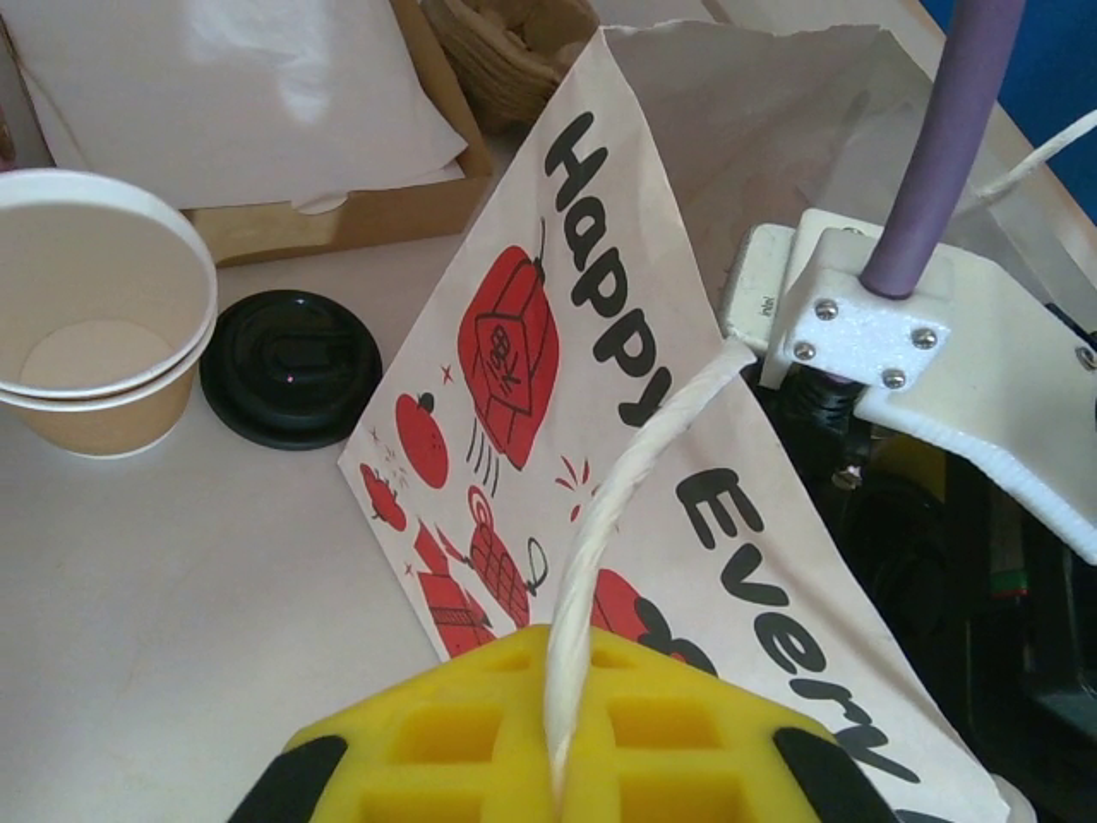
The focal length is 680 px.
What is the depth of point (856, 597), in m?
0.114
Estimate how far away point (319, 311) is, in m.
0.352
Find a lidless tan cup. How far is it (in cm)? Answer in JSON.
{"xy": [95, 318], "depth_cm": 29.9}
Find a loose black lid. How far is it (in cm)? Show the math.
Position in the image: (292, 366)
Endpoints: (253, 441), (325, 296)
Apparent size = sqrt((325 - 253)^2 + (441 - 296)^2) = 162 px
Actual size ≈ 8.4 cm
Distance from the camera = focal length * actual size / apparent size = 680 * 8.4 / 162 = 35.3 cm
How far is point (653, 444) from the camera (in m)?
0.084
